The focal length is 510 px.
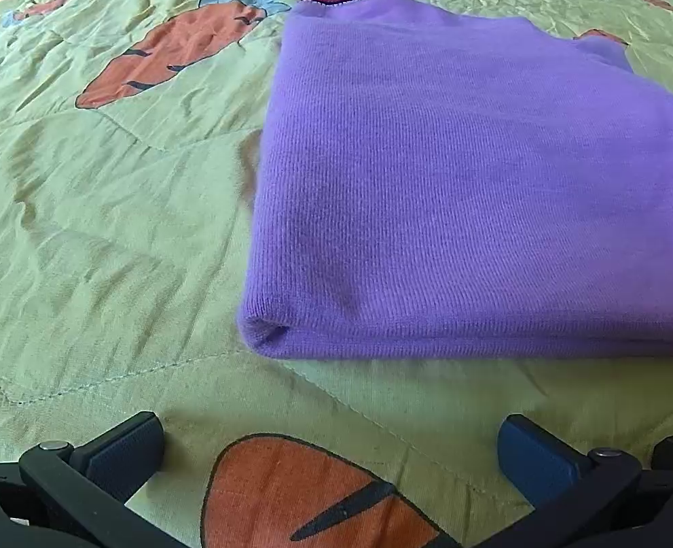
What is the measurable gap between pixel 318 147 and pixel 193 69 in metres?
0.18

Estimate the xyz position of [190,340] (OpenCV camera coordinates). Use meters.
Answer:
(-0.050, 0.022, 0.167)

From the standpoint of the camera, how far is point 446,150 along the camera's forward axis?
7.84 inches

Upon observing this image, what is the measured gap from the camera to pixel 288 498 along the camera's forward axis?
132 mm

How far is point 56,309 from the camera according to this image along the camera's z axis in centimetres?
17.3

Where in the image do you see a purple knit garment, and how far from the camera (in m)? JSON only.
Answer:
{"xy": [509, 185], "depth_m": 0.197}

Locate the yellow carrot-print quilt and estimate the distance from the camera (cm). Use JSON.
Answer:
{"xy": [33, 172], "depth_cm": 23.8}

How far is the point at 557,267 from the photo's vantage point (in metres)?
0.17

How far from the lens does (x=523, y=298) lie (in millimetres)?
156

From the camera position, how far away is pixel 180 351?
163mm

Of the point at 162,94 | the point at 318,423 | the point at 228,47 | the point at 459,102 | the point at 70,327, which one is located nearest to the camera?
the point at 318,423

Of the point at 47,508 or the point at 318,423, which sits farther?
the point at 318,423

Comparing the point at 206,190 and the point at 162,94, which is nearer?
the point at 206,190

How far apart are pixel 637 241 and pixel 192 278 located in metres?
0.18

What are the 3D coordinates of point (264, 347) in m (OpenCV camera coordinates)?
(-0.023, 0.023, 0.160)

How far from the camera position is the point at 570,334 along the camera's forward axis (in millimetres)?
154

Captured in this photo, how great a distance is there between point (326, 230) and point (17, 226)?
0.15 meters

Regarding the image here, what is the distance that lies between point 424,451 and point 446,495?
1.5cm

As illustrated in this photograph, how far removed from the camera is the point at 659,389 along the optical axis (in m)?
0.15
